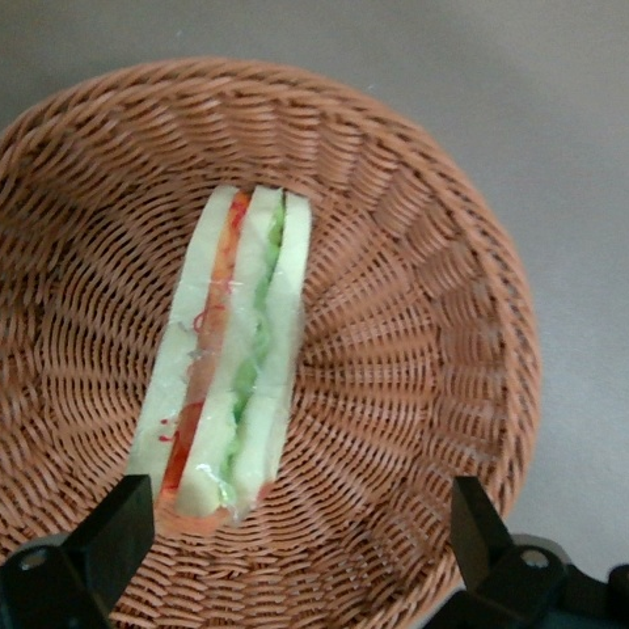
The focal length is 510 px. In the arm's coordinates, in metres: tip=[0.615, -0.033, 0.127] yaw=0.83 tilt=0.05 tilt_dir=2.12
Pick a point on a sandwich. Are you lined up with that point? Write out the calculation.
Sandwich: pixel (229, 361)
Going straight down, the gripper lands at: (317, 396)
Gap right in the image ≈ -0.029 m
Gap up in the image ≈ 0.036 m
Image right, in the arm's axes = (cos(yaw), sin(yaw)) = (cos(0.83), sin(0.83)) = (0.675, 0.738)
Image up, in the arm's axes = (-sin(yaw), cos(yaw)) = (-0.738, 0.675)
Move = gap right × image right + gap up × image up = -0.029 × (0.675, 0.738) + 0.036 × (-0.738, 0.675) = (-0.046, 0.003) m
Target = tip + move = (0.615, -0.033) + (-0.046, 0.003) = (0.569, -0.030) m
Length of the move = √((-0.046)² + 0.003²) = 0.046 m
Lined up (within 0.02 m)? 0.046 ≥ 0.02, so no
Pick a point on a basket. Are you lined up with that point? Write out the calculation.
Basket: pixel (446, 329)
Going straight down, the gripper lands at: (317, 396)
Gap right in the image ≈ 0.068 m
Gap up in the image ≈ 0.035 m
Image right, in the arm's axes = (cos(yaw), sin(yaw)) = (cos(0.83), sin(0.83)) = (0.675, 0.738)
Image up, in the arm's axes = (-sin(yaw), cos(yaw)) = (-0.738, 0.675)
Move = gap right × image right + gap up × image up = 0.068 × (0.675, 0.738) + 0.035 × (-0.738, 0.675) = (0.020, 0.074) m
Target = tip + move = (0.615, -0.033) + (0.020, 0.074) = (0.635, 0.041) m
Length of the move = √(0.020² + 0.074²) = 0.077 m
Lined up (within 0.02 m)? 0.077 ≥ 0.02, so no
